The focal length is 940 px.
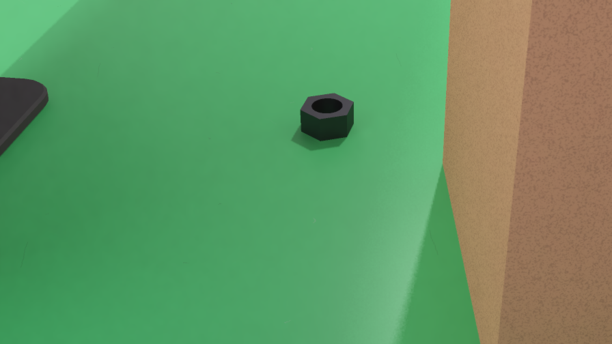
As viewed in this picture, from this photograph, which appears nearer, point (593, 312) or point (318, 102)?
point (593, 312)

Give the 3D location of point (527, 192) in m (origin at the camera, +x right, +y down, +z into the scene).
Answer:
(0.086, 0.008, 0.365)

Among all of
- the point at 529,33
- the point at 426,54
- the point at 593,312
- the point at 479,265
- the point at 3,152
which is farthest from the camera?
the point at 426,54

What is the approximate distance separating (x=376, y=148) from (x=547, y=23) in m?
0.291

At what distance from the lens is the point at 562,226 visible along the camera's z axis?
14.73 inches

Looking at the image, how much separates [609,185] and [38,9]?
604 millimetres

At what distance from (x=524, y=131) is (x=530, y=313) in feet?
0.297

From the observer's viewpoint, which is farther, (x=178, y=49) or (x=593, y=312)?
(x=178, y=49)

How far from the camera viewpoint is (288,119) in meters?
0.649

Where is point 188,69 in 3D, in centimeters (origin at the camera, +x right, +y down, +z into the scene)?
(-9.0, -7.9, 72.0)

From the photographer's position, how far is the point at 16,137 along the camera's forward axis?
63.6cm

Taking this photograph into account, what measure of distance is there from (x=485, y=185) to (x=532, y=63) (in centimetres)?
10.6

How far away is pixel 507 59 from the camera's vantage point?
14.57 inches

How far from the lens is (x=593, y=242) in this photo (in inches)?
14.89

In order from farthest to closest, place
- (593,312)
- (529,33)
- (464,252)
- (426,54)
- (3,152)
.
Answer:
(426,54)
(3,152)
(464,252)
(593,312)
(529,33)

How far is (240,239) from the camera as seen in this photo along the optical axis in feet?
1.757

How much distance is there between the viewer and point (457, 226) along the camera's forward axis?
0.532 m

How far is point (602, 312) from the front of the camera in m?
0.398

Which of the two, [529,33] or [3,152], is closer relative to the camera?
[529,33]

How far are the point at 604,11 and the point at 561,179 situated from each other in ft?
0.228

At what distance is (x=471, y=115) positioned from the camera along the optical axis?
1.533 feet

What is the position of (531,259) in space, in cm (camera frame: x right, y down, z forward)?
(9.2, 3.5, 38.3)

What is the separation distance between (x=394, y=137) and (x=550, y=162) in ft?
0.881
